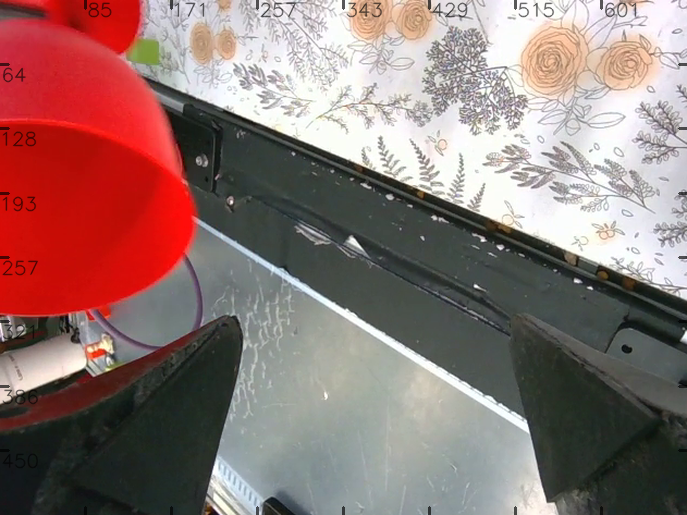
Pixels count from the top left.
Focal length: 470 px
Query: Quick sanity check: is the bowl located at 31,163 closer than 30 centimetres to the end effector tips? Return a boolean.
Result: True
